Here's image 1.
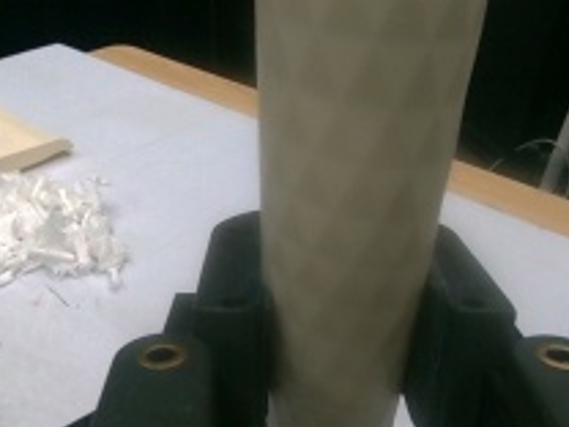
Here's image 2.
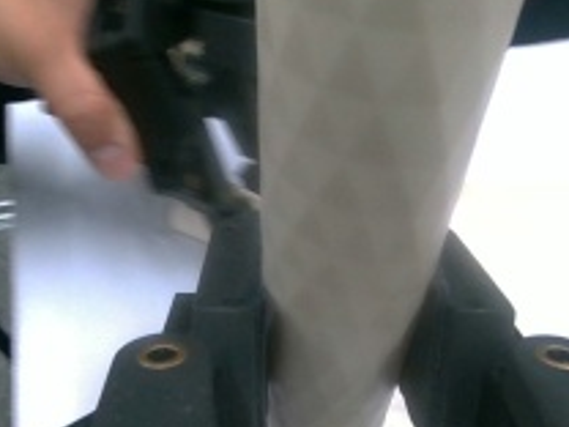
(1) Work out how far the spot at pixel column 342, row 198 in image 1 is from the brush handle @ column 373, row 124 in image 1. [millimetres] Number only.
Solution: 10
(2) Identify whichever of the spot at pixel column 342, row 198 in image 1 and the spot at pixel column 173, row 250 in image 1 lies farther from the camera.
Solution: spot at pixel column 173, row 250 in image 1
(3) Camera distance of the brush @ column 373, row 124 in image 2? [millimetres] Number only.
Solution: 61
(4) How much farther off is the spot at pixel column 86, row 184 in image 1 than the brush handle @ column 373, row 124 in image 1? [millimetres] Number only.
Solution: 400
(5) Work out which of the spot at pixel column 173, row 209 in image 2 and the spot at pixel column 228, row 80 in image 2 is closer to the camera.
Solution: spot at pixel column 228, row 80 in image 2
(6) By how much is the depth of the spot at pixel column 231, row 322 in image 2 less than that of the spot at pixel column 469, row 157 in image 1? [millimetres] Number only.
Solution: 1864
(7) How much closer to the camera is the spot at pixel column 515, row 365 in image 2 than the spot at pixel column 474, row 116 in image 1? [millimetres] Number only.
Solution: 1828
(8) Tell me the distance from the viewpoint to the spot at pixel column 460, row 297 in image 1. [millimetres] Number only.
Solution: 79
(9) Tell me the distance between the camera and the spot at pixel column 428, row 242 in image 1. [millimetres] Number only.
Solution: 79
